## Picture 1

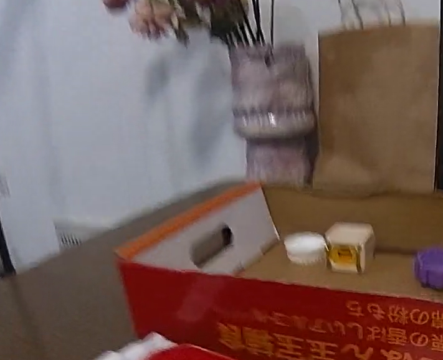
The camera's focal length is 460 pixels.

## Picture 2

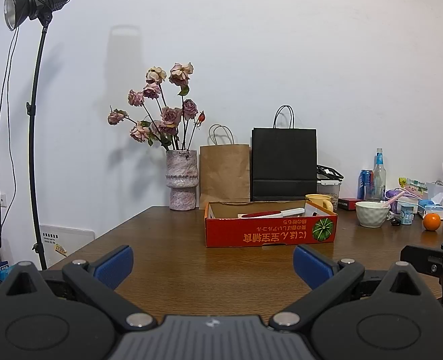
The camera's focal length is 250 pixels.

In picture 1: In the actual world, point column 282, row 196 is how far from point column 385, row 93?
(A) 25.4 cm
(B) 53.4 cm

A

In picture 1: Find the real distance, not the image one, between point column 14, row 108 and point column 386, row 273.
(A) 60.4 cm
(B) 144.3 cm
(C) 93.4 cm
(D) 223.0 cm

B

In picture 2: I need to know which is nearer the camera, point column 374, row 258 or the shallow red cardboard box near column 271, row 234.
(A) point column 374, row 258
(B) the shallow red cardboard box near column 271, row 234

A

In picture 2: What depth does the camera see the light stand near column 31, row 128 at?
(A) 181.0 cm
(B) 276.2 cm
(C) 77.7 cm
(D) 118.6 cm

C

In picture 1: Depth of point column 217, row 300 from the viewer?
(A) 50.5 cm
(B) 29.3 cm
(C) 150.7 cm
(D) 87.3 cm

B

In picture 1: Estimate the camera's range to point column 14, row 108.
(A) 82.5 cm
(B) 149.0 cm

B

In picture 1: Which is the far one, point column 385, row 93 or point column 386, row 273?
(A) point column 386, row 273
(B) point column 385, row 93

B

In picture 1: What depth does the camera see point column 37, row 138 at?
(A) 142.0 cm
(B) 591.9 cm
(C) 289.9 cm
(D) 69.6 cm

A

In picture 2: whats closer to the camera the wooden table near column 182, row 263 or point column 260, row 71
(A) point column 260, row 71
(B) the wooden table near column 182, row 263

B

